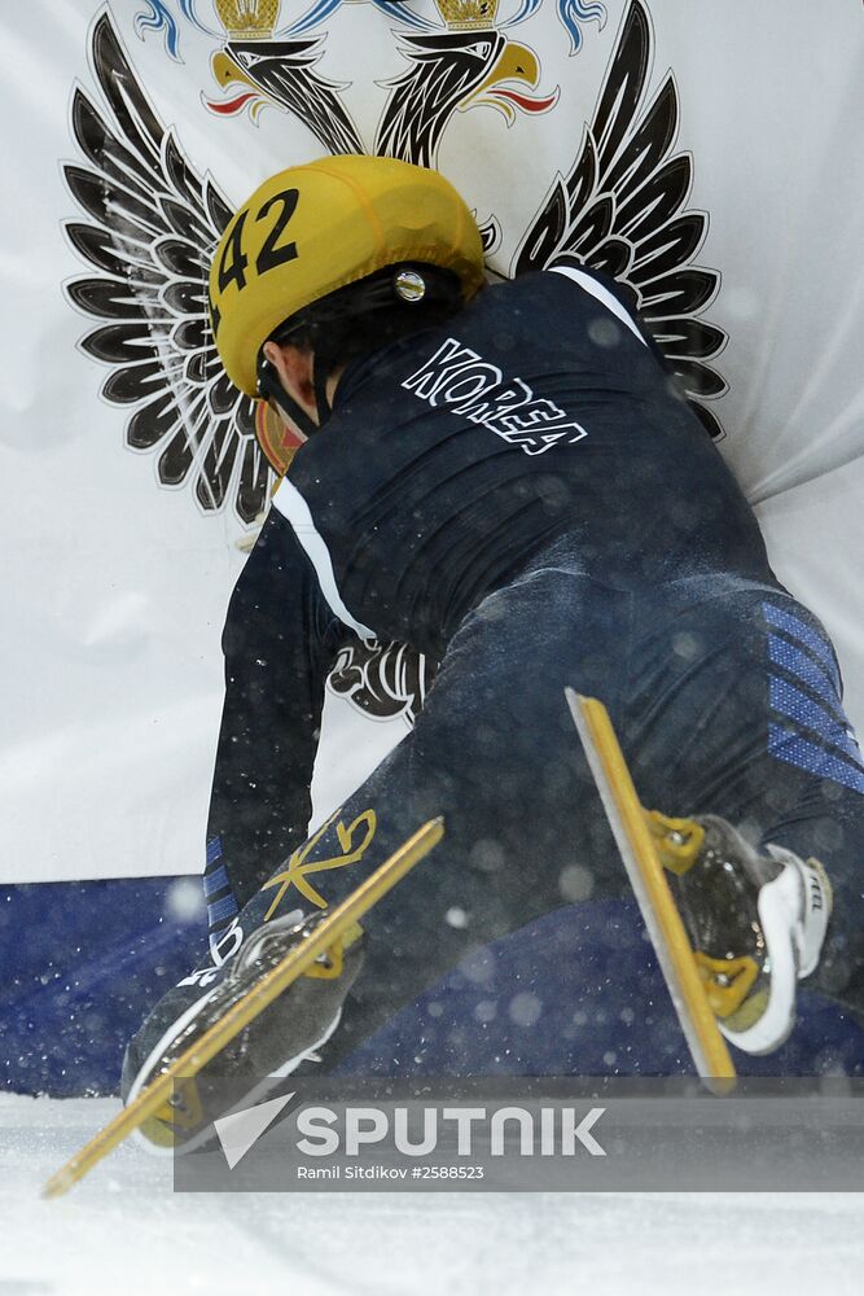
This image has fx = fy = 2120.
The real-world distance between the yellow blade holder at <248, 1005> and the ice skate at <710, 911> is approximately 1 ft.
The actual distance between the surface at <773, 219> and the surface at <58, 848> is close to 3 ft.
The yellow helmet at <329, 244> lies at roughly 6 ft from the camera.
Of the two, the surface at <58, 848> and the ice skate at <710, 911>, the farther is the surface at <58, 848>.
